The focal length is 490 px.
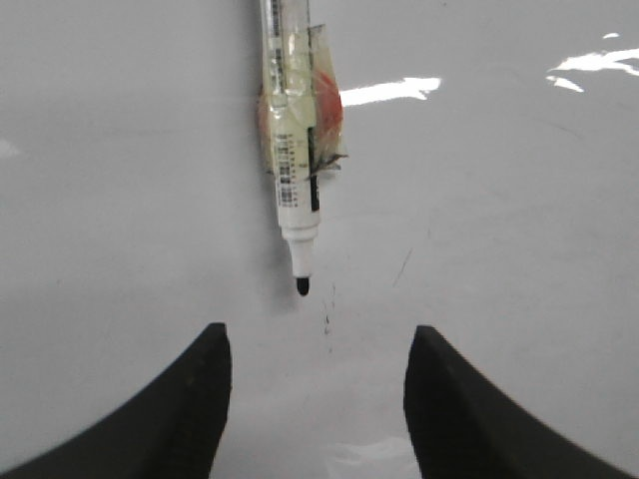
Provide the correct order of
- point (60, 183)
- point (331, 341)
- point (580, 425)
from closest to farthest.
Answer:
point (60, 183) → point (331, 341) → point (580, 425)

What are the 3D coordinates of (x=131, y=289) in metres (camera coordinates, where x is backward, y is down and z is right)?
(-0.182, 0.026, -0.069)

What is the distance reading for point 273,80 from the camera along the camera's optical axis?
149mm

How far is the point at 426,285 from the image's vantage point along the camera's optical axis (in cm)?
19.8

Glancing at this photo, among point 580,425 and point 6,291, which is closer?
point 6,291

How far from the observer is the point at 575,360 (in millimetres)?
216

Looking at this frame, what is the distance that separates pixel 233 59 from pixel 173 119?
0.03 metres

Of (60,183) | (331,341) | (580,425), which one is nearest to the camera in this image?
(60,183)

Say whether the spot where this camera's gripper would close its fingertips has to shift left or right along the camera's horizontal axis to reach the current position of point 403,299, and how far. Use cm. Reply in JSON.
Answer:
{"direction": "right", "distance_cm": 3.4}

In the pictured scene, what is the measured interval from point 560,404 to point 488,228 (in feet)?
0.29

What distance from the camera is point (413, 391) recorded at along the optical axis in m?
0.11

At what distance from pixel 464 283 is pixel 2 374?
0.585 ft

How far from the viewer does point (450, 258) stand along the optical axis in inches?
7.79

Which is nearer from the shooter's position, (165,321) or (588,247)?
(165,321)

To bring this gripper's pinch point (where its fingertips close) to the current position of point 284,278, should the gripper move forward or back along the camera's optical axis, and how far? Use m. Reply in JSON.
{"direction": "forward", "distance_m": 0.073}

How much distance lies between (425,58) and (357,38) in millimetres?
26

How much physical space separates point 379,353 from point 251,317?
5.5 cm

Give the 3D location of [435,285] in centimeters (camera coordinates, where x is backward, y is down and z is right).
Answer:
(-19.9, 2.7, 4.7)

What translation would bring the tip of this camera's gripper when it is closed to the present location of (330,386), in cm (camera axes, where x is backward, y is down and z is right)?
(-8.4, 3.5, 0.5)

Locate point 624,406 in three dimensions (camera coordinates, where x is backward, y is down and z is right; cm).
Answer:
(-22.5, 8.5, 13.8)

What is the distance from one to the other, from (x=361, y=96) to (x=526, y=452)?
0.14m

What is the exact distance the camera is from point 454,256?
0.650 ft

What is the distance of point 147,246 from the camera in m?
0.18

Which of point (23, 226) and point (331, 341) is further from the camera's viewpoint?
point (331, 341)

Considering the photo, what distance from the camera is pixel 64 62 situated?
0.17 m

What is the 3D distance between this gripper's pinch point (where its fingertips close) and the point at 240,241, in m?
0.08

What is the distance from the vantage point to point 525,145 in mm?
193
